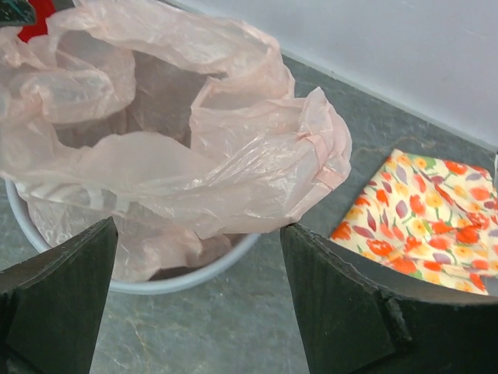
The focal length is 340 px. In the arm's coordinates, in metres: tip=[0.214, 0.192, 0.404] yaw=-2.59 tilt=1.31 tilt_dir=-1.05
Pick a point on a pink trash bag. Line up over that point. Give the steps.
Pink trash bag: at (94, 114)
Going straight down, the gripper lands at: (186, 274)
Error right in the picture ≈ -0.081 m
Error up in the picture ≈ 0.126 m
Picture right, in the arm's axes = (cos(yaw), sin(yaw)) = (cos(-2.59), sin(-2.59)) = (-0.852, -0.524)
Picture up, in the arm's axes = (-sin(yaw), cos(yaw)) = (0.524, -0.852)
Move = error right × picture right + error up × picture up = -0.081 × (-0.852, -0.524) + 0.126 × (0.524, -0.852) = (0.135, -0.065) m
New position = tip + move = (0.214, 0.192) + (0.135, -0.065) = (0.349, 0.127) m
Length of the move = √(0.135² + (-0.065)²) = 0.150 m
Lined up to begin with (within 0.02 m)? 0.150 ≥ 0.02, so no
